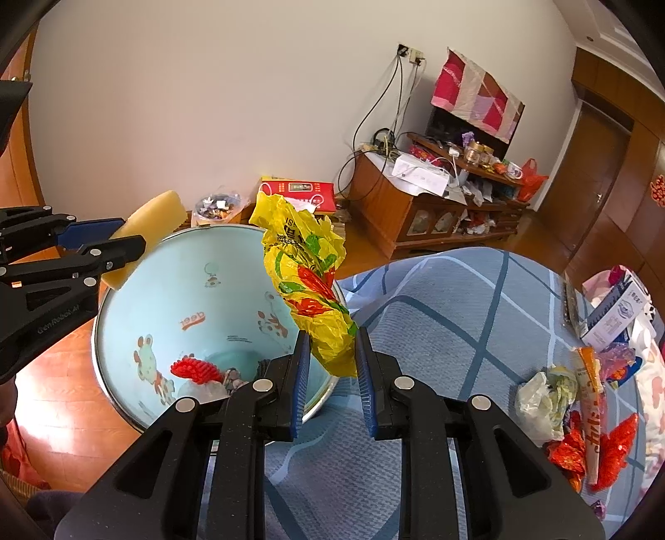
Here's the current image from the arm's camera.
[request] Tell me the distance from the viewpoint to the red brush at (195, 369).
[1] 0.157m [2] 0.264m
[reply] [2] 0.264m
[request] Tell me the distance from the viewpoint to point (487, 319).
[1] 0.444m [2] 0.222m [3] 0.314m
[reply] [2] 0.222m
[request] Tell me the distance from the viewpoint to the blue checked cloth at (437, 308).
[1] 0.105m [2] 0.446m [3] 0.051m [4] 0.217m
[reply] [4] 0.217m
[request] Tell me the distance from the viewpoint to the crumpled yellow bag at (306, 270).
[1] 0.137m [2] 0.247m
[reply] [1] 0.137m
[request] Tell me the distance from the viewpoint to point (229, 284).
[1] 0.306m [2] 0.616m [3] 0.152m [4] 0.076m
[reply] [1] 0.306m
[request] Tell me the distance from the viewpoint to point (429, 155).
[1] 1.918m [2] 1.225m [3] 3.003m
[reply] [2] 1.225m
